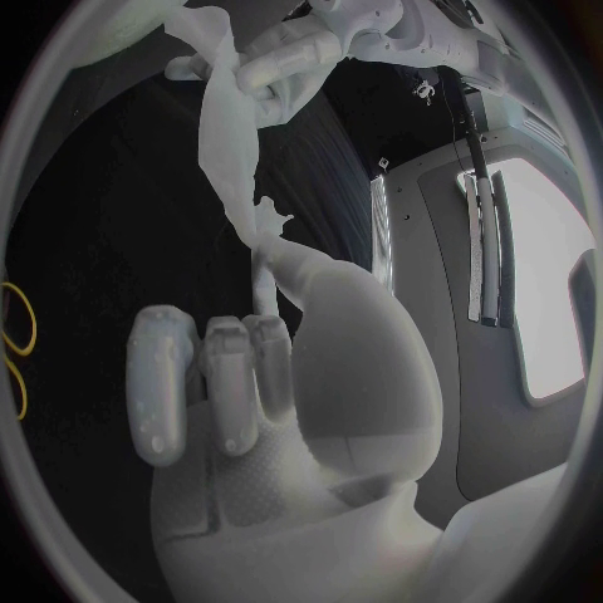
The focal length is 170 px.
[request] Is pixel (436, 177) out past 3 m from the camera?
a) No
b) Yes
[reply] a
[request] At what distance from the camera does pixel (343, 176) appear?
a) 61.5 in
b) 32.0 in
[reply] a
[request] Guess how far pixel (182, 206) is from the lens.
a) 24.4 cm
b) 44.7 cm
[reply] b
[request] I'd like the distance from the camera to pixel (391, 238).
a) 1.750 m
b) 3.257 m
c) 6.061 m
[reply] a
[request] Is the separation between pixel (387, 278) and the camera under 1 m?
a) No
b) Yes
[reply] a
